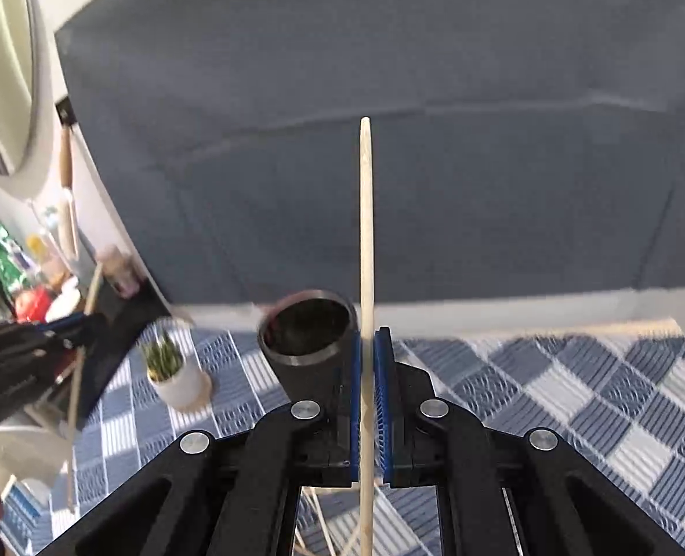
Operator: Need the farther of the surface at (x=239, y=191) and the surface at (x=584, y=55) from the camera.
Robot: surface at (x=239, y=191)
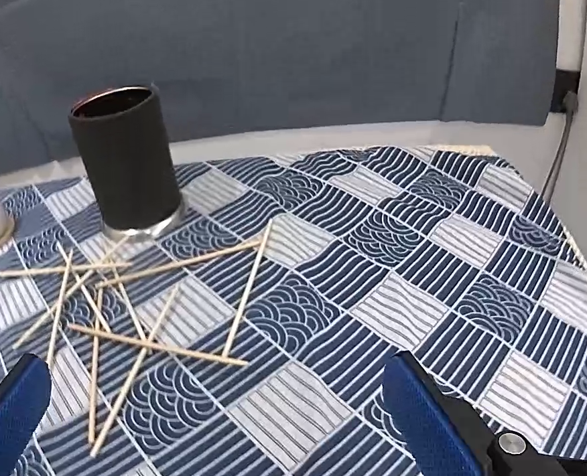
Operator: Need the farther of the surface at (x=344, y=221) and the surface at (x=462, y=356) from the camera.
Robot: surface at (x=344, y=221)
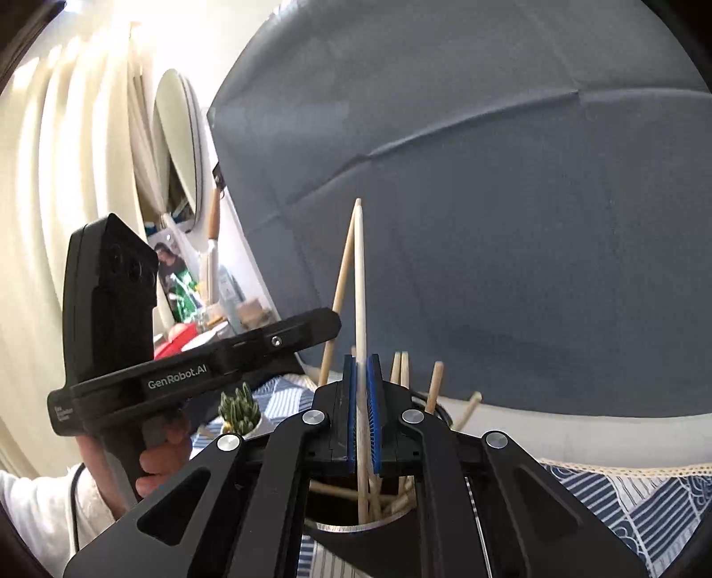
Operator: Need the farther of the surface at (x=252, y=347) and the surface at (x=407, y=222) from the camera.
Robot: surface at (x=407, y=222)
